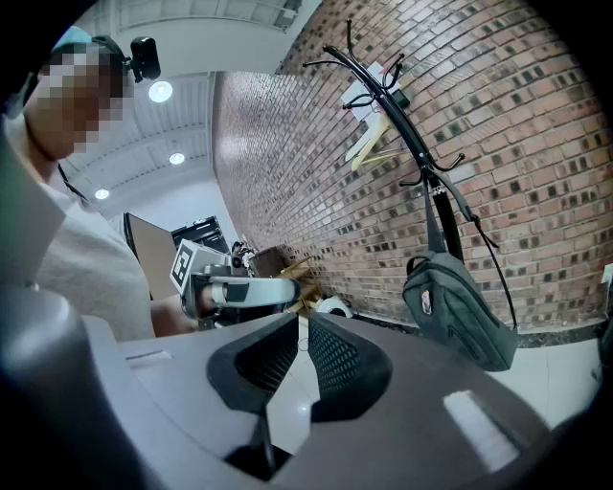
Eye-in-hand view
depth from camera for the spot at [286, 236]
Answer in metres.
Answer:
1.914 m
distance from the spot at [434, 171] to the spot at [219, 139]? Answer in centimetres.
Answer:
489.8 cm
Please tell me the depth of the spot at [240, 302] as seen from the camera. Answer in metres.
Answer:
0.140 m
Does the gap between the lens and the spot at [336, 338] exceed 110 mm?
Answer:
No
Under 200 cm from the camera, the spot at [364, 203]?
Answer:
Yes
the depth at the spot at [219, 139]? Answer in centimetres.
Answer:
319.8 cm
